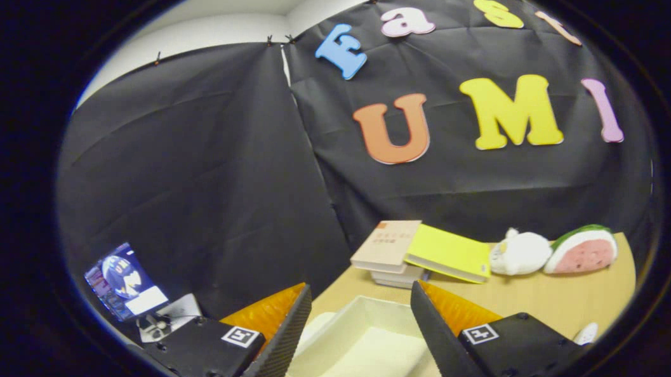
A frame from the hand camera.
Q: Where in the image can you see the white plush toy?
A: (x=520, y=251)
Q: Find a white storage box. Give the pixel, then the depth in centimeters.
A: (x=355, y=325), 35 cm
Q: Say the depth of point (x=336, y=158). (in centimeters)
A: 93 cm.
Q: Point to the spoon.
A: Spoon not found.
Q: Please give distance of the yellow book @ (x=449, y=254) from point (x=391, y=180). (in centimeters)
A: 42 cm.
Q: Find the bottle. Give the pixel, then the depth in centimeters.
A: Not in this picture.
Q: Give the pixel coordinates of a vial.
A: No vial visible.
